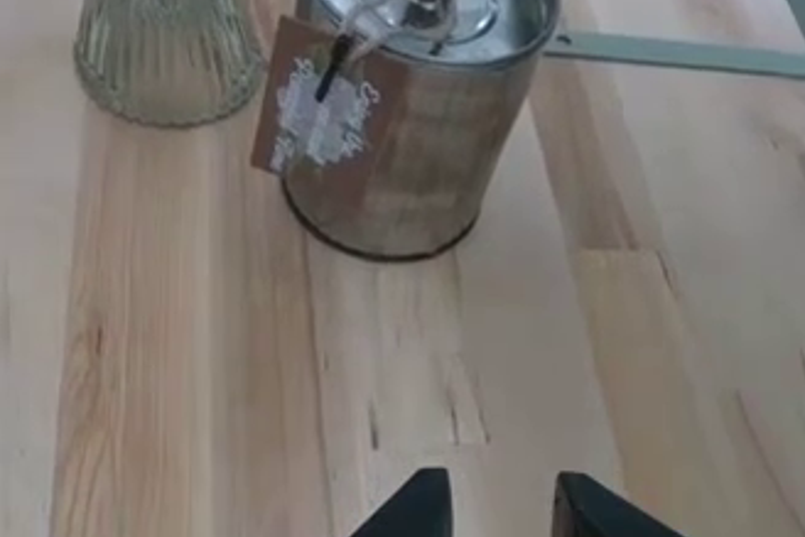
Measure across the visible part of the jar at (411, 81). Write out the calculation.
Physical size ≈ 7.2 cm
Edges: (276, 47), (519, 108)
Apparent size = √((519 − 276)² + (108 − 47)²) = 251 px
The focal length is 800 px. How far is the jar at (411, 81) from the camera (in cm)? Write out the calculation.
Distance = focal length × physical size ÷ apparent size = 800 × 7.2 ÷ 251 = 22.9 cm
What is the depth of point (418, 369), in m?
0.27
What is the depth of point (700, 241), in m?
0.32
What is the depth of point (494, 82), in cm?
21.9
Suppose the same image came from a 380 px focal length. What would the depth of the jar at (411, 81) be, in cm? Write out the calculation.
Distance = focal length × physical size ÷ apparent size = 380 × 7.2 ÷ 251 = 10.9 cm
